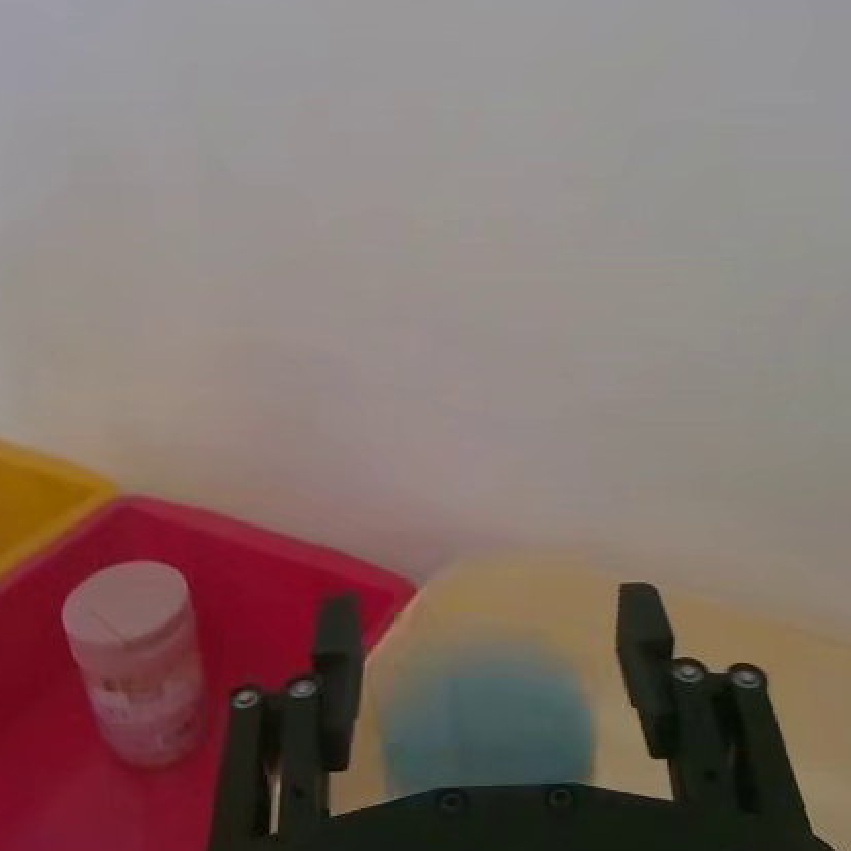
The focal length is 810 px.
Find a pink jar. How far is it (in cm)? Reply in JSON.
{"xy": [129, 623], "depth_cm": 31.5}
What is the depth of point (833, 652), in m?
0.334
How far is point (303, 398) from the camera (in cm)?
44.0
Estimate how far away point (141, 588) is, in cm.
33.1
